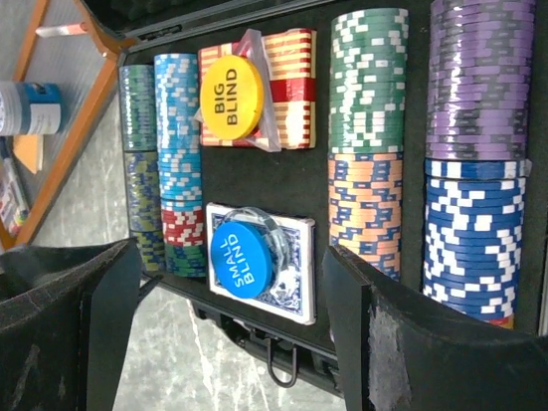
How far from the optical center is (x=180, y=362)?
0.47m

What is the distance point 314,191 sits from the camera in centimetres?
25.2

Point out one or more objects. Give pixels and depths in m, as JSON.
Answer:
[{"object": "yellow BIG BLIND button", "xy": [231, 98], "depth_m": 0.251}, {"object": "blue SMALL BLIND button", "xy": [243, 257], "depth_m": 0.267}, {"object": "blue deck", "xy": [294, 279], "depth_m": 0.264}, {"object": "red card deck", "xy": [294, 89], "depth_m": 0.240}]

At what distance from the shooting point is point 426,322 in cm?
7.7

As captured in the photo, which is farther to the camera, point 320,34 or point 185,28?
point 185,28

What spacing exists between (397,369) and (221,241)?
0.21 meters

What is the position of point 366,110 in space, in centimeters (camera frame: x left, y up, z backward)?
(-4.3, 4.5, -20.6)

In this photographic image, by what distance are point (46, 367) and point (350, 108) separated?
17.2 cm

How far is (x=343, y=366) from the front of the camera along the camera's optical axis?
0.12 metres

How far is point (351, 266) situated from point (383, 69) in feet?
0.40

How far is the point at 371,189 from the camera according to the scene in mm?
213

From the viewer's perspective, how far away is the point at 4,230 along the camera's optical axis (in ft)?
2.34

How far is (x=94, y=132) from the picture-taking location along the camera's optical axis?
516 mm

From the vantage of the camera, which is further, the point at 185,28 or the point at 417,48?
the point at 185,28

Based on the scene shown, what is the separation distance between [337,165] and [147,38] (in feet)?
0.68

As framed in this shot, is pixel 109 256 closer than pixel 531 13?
Yes

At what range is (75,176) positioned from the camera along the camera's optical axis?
57.1cm

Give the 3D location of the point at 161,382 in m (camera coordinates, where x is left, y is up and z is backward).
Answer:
(0.133, -0.209, -0.504)
